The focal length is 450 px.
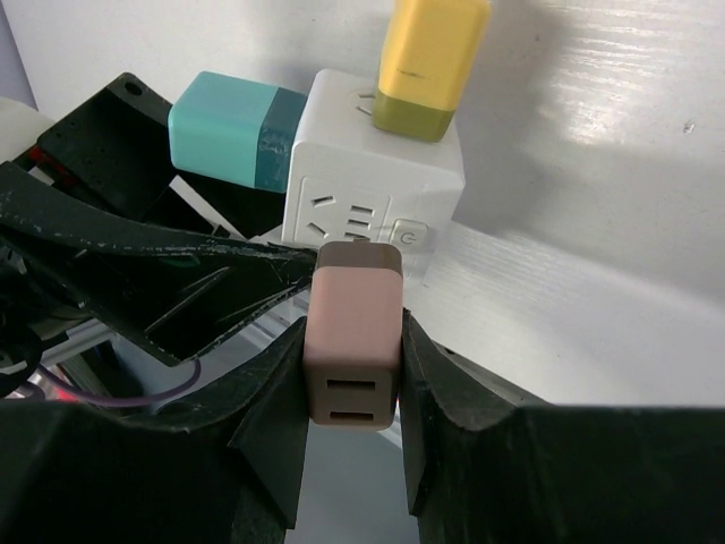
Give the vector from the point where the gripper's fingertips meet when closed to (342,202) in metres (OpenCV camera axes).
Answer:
(-0.005, -0.042, 0.006)

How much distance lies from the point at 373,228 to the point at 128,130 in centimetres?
13.9

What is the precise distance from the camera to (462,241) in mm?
219

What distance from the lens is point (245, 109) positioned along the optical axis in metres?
0.159

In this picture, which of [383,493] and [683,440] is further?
[383,493]

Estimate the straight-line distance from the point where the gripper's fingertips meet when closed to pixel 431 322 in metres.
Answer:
0.112

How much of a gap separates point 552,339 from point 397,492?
0.207m

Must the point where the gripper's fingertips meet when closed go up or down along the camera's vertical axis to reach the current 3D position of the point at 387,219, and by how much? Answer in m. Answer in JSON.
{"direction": "up", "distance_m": 0.036}

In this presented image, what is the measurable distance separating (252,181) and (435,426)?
12.3 centimetres

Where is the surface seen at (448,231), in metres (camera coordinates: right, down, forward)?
(0.038, -0.019, 0.222)

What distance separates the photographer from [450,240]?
0.732 feet

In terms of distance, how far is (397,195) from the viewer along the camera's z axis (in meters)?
0.152

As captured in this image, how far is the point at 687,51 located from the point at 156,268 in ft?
0.650

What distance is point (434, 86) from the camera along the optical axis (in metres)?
0.137

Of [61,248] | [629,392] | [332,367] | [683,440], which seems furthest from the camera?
[629,392]

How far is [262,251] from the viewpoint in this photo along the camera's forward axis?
6.58 inches

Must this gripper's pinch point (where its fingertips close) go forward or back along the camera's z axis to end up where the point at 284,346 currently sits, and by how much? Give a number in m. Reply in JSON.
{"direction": "back", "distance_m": 0.035}

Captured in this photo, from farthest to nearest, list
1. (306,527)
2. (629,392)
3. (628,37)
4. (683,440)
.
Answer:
(306,527)
(629,392)
(628,37)
(683,440)

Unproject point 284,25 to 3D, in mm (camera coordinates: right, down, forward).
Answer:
(-48, -134, 242)

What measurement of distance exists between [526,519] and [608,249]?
160mm

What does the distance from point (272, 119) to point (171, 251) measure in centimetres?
6.1

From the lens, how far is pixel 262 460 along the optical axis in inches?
3.47

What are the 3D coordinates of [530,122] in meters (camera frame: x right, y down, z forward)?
(0.063, -0.058, 0.175)

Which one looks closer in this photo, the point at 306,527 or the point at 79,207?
the point at 79,207

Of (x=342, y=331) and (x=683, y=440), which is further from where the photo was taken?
(x=342, y=331)

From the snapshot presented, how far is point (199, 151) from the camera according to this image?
0.159 metres

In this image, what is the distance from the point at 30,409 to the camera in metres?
0.036
